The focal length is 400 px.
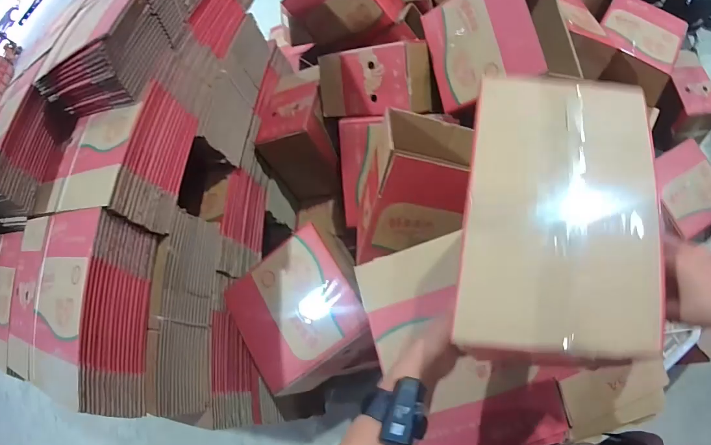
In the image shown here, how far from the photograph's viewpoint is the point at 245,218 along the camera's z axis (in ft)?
3.472

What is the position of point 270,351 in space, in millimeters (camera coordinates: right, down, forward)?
(-191, 275, 817)

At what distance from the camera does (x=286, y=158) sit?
45.20 inches

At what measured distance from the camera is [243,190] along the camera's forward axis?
105.3 cm

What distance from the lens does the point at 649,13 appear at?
906mm

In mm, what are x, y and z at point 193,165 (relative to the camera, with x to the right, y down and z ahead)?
(-384, -122, 872)

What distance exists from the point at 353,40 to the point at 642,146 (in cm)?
106.6

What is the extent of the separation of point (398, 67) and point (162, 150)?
1.817 ft

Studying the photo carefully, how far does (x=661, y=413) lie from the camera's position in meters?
0.429

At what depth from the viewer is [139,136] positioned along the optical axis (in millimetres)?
702

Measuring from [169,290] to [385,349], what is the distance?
461 millimetres

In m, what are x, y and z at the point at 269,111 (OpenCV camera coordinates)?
(-0.260, -0.316, 1.127)

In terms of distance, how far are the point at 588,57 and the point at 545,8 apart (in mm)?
226

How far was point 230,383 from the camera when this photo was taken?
88.2 centimetres

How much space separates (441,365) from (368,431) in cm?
12.2

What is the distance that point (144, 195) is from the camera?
2.345 ft

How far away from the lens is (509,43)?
0.703 metres

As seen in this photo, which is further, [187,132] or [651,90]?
[651,90]

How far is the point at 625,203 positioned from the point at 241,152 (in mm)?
939
